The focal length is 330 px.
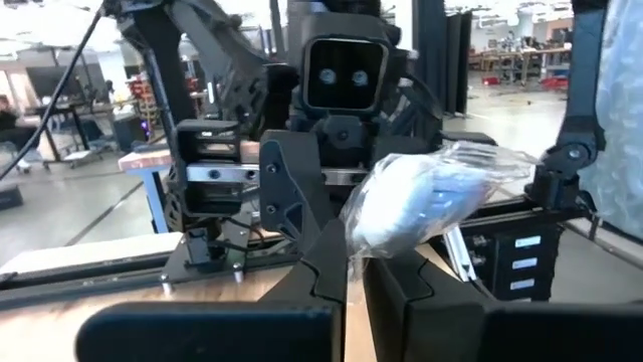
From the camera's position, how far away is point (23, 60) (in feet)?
12.672

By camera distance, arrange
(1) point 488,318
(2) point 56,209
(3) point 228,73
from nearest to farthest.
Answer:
(1) point 488,318 → (3) point 228,73 → (2) point 56,209

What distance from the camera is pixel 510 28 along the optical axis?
4.521 m

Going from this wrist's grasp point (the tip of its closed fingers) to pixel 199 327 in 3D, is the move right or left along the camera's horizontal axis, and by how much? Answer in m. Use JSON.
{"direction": "left", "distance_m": 0.024}

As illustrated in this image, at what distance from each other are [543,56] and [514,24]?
2.023 feet

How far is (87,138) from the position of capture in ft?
14.663

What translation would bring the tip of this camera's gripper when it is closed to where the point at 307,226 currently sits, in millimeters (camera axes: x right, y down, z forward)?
(-17, 1, 41)

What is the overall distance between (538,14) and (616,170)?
12.070 feet

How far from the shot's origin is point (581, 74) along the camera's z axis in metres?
0.481

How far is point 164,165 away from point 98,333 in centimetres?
159.1

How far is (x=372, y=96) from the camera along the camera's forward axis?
0.191m

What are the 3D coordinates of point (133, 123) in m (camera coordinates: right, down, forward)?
(-2.612, -0.831, 4.425)

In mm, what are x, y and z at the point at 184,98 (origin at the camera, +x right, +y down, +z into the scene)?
(-188, -115, 436)

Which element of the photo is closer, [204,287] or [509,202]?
[204,287]

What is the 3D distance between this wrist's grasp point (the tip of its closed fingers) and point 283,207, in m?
0.075

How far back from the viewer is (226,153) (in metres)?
0.191

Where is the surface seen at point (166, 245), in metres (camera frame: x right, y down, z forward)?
(-0.288, 0.113, 0.591)

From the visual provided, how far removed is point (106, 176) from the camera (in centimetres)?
415.6

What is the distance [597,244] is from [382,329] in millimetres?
2479

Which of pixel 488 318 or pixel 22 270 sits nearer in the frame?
pixel 488 318

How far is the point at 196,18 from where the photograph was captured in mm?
330

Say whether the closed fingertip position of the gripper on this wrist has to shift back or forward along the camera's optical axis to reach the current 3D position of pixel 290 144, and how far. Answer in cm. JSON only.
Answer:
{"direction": "forward", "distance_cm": 6.0}

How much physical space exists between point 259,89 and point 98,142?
209.59 inches

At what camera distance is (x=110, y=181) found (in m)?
3.975

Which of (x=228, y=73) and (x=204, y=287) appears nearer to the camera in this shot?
(x=228, y=73)

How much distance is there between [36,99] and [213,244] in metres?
5.016

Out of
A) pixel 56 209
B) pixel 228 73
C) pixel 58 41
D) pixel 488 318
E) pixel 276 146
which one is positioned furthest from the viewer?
pixel 58 41
